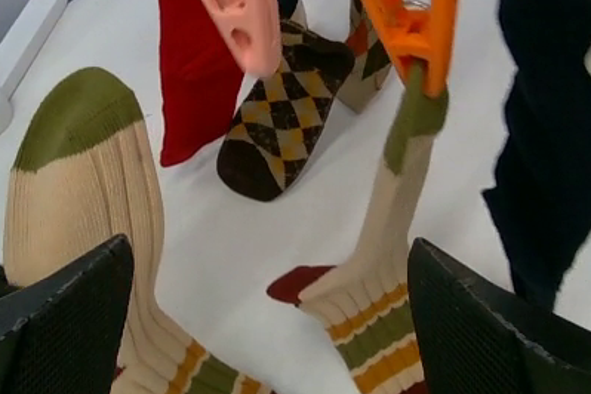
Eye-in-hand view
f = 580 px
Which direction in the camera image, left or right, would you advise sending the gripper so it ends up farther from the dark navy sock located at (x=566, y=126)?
left

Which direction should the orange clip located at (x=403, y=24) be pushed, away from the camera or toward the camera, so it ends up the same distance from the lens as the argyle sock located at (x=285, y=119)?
away from the camera

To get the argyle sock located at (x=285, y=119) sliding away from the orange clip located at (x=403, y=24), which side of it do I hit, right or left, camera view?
right

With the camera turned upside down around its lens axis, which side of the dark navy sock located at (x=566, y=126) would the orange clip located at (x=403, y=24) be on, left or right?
right

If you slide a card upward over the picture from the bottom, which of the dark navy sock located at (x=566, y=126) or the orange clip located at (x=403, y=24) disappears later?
the orange clip

